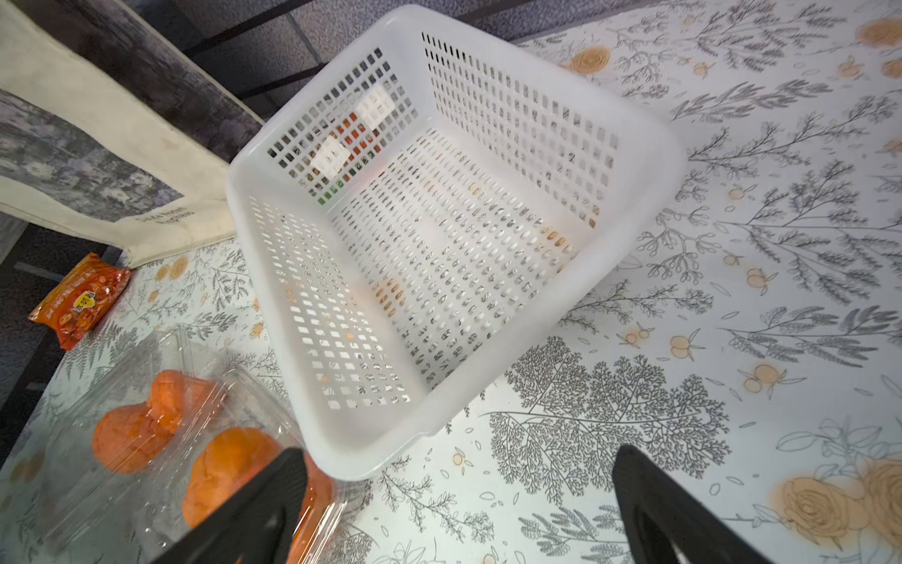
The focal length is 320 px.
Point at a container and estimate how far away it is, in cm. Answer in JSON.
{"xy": [446, 189], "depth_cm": 35.7}
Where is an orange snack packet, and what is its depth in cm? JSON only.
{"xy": [80, 300], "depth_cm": 49.9}
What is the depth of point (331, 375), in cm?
21.2
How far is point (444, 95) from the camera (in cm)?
35.6
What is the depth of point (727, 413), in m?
0.200
